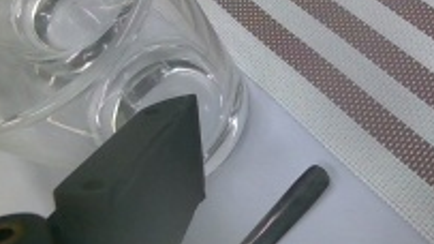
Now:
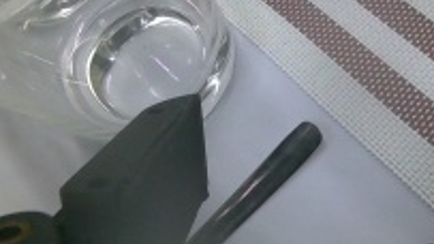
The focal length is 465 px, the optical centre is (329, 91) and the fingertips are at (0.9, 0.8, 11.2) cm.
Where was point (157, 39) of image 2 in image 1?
[176, 88]
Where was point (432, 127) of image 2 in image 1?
[430, 168]
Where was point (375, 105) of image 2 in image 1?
[377, 149]
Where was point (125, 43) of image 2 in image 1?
[148, 93]
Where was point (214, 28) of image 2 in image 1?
[228, 78]
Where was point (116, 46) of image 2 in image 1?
[139, 95]
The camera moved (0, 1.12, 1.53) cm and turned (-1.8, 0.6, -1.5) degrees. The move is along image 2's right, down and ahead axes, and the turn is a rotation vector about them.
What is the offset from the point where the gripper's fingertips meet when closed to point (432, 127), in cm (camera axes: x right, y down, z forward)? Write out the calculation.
In image 1: (430, 168)
Lens distortion: small
Corrected for the turn = (430, 168) rotated by (1.8, -0.6, 1.5) degrees = (423, 155)
Disparity in y = 155 - 127 = 28 px
Pixels from centre = 155 - 91 = 64 px
Depth = (focal length × move down - pixels from centre × move ahead) / disparity = (465 × 1.12 - 64 × 1.53) / 28 = (520.8 - 97.92) / 28 = 422.88 / 28 = 15.1 cm
Right of the camera = (x - centre x) × depth / focal length = (432 - 329) × 15.1 / 465 = 3.3 cm
Down from the camera = (y - centre y) × depth / focal length = (127 - 91) × 15.1 / 465 = 1.2 cm
From the fingertips = (right, down, depth) - fingertips = (3.3, 1.2, 15.1) - (0.9, 0.8, 11.2) = (2.4, 0.4, 3.9) cm
Between the fingers? no
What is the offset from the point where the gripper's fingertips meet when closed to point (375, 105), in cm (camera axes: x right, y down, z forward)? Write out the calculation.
In image 1: (377, 149)
Lens distortion: small
Corrected for the turn = (377, 149) rotated by (1.8, -0.6, 1.5) degrees = (371, 135)
Disparity in y = 135 - 105 = 30 px
Pixels from centre = 135 - 91 = 44 px
Depth = (focal length × move down - pixels from centre × move ahead) / disparity = (465 × 1.12 - 44 × 1.53) / 30 = (520.8 - 67.32) / 30 = 453.48 / 30 = 15.1 cm
Right of the camera = (x - centre x) × depth / focal length = (375 - 329) × 15.1 / 465 = 1.5 cm
Down from the camera = (y - centre y) × depth / focal length = (105 - 91) × 15.1 / 465 = 0.5 cm
From the fingertips = (right, down, depth) - fingertips = (1.5, 0.5, 15.1) - (0.9, 0.8, 11.2) = (0.6, -0.3, 3.9) cm
Between the fingers? no
